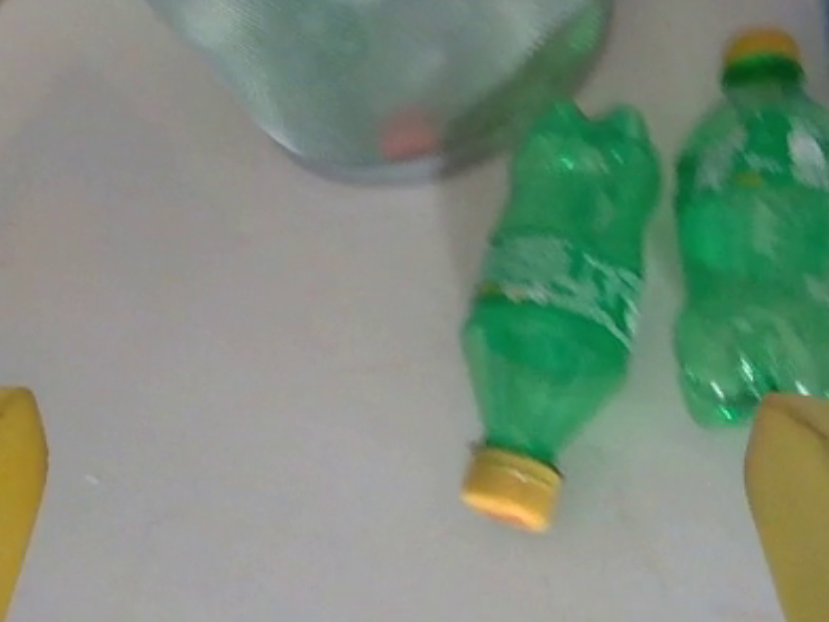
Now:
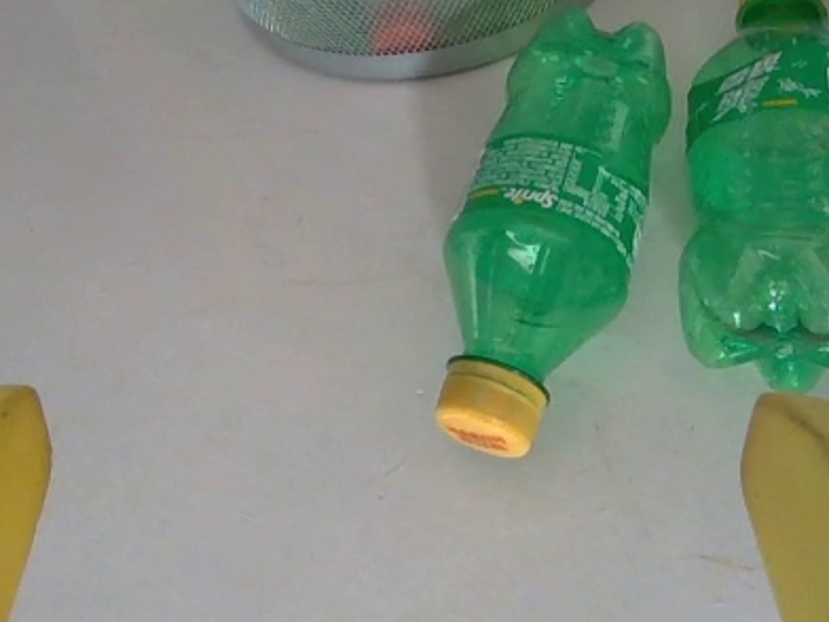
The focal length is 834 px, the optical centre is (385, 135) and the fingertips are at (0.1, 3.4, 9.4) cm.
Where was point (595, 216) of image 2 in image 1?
[586, 305]
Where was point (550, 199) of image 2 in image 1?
[543, 295]
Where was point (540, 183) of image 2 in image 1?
[533, 279]
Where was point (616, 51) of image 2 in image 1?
[601, 137]
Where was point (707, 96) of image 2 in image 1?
[689, 169]
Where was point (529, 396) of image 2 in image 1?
[543, 478]
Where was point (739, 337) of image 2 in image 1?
[726, 405]
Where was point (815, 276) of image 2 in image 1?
[788, 347]
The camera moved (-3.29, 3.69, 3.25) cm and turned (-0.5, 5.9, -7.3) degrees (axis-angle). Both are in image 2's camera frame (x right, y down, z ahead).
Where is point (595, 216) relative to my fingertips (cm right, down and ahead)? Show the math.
Match in image 1: (586, 305)
Lens distortion: small
Corrected for the turn = (586, 305) rotated by (0.5, -5.9, 7.3) degrees = (475, 313)
Parallax in x = 475 - 595 = -120 px
Pixels from centre = 475 - 385 = 90 px
Depth = (focal length * move right - pixels from centre * move ahead) / parallax = (834 * (-3.29) - 90 * 3.25) / (-120) = (-2743.86 - 292.5) / (-120) = -3036.36 / (-120) = 25.3 cm
Right of the camera = (x - centre x) * depth / focal length = (595 - 385) * 25.3 / 834 = 6.4 cm
Down from the camera = (y - centre y) * depth / focal length = (216 - 135) * 25.3 / 834 = 2.5 cm
From the fingertips = (right, down, depth) - fingertips = (6.4, 2.5, 25.3) - (0.1, 3.4, 9.4) = (6.3, -0.9, 15.9) cm
Between the fingers? no
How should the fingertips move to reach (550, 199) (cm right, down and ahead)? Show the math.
Match in image 1: (543, 295)
Lens distortion: small
Corrected for the turn = (543, 295) rotated by (0.5, -5.9, 7.3) degrees = (435, 299)
Parallax in x = 435 - 550 = -115 px
Pixels from centre = 435 - 385 = 50 px
Depth = (focal length * move right - pixels from centre * move ahead) / parallax = (834 * (-3.29) - 50 * 3.25) / (-115) = (-2743.86 - 162.5) / (-115) = -2906.36 / (-115) = 25.3 cm
Right of the camera = (x - centre x) * depth / focal length = (550 - 385) * 25.3 / 834 = 5.0 cm
Down from the camera = (y - centre y) * depth / focal length = (199 - 135) * 25.3 / 834 = 1.9 cm
From the fingertips = (right, down, depth) - fingertips = (5.0, 1.9, 25.3) - (0.1, 3.4, 9.4) = (4.9, -1.5, 15.9) cm
Between the fingers? no
